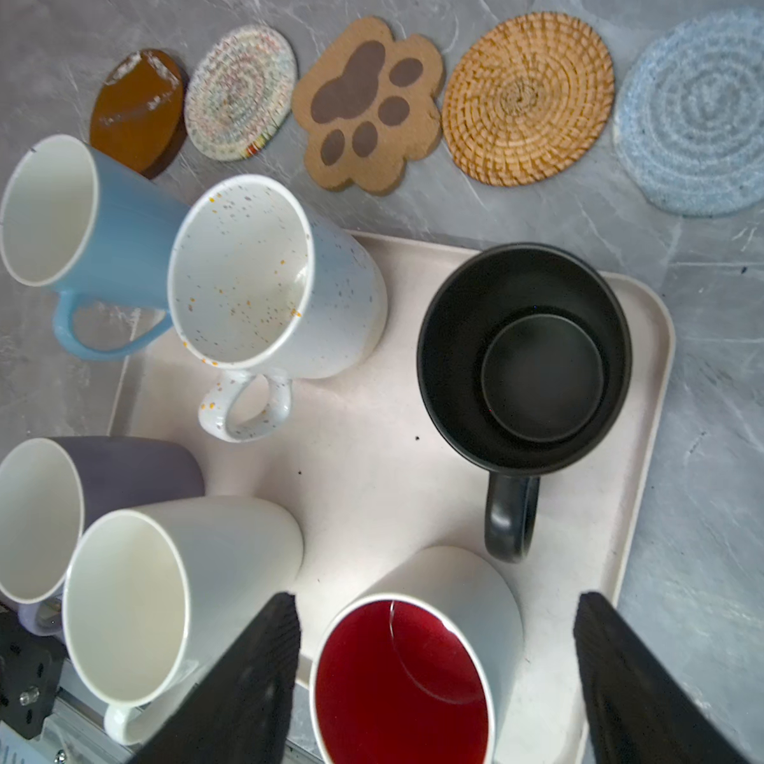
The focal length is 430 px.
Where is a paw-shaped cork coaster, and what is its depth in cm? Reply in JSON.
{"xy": [367, 115], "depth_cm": 30.3}
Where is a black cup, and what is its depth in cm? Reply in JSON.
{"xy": [524, 351], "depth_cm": 25.0}
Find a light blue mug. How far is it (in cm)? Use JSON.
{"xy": [125, 218], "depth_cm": 24.6}
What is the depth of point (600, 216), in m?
0.253
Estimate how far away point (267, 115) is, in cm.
33.1
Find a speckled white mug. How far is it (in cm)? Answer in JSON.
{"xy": [277, 288], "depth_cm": 29.0}
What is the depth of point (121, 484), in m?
0.261
